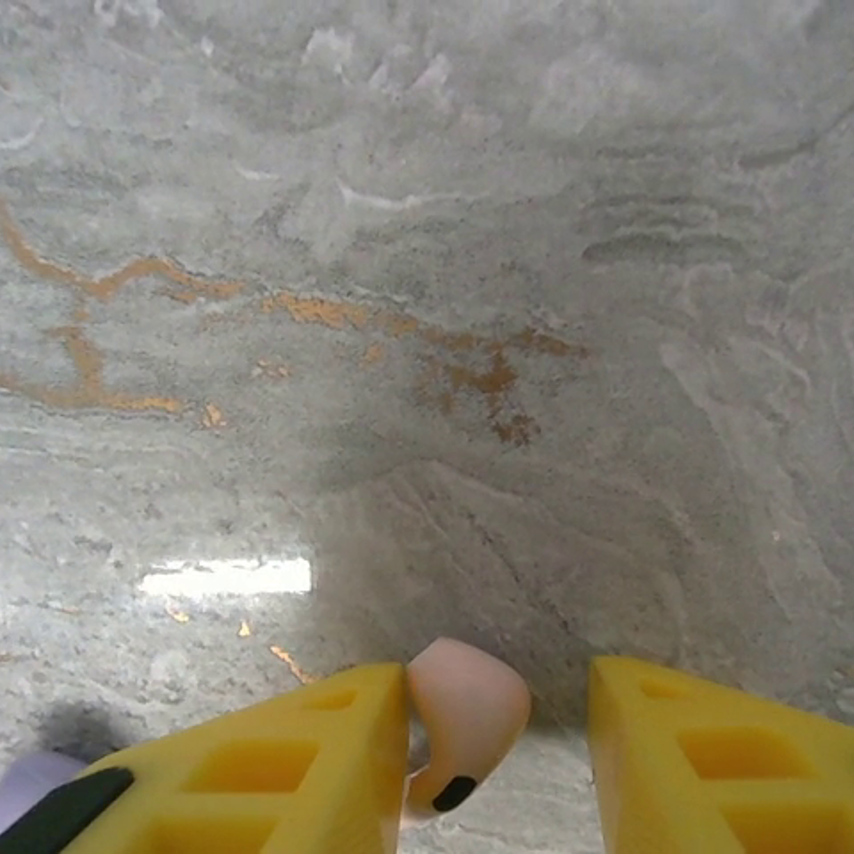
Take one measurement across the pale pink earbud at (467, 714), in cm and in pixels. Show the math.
Physical size ≈ 1.9 cm
Edges: (464, 800), (470, 647)
Size in the image = √((470 − 464)² + (800 − 647)²) = 153 px
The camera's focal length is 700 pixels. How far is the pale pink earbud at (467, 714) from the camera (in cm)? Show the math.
Distance = focal length × physical size ÷ size in the image = 700 × 1.9 ÷ 153 = 8.7 cm
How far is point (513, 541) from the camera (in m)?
0.089
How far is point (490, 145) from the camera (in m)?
0.076
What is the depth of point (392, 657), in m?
0.095
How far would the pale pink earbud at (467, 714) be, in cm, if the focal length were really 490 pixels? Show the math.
Distance = focal length × physical size ÷ size in the image = 490 × 1.9 ÷ 153 = 6.1 cm
